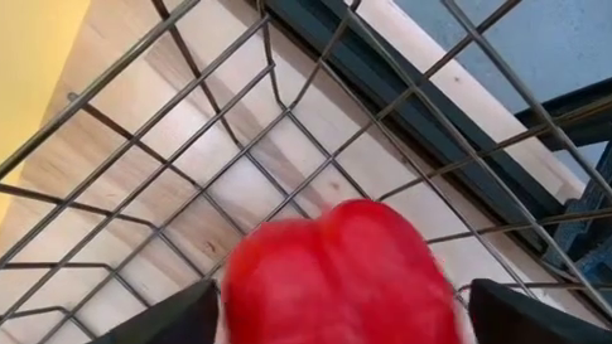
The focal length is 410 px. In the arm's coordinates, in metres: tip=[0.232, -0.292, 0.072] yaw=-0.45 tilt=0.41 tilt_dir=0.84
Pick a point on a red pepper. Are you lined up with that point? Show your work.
Red pepper: pixel (338, 314)
Spot straight below the gripper: (347, 299)
Error right in the picture ~ -0.007 m
Error up in the picture ~ 0.000 m
Picture right, in the arm's axes = (cos(yaw), sin(yaw)) = (cos(-0.45), sin(-0.45)) = (0.900, -0.435)
Picture up, in the arm's axes = (-sin(yaw), cos(yaw)) = (0.435, 0.900)
Move = error right * picture right + error up * picture up = -0.007 * (0.900, -0.435) + 0.000 * (0.435, 0.900) = (-0.006, 0.003) m
New position = tip + move = (0.232, -0.292) + (-0.006, 0.003) = (0.226, -0.289) m
Length of the move = sqrt((-0.006)**2 + 0.003**2) = 0.007 m
Lined up (within 0.02 m)? 0.007 < 0.02, so yes
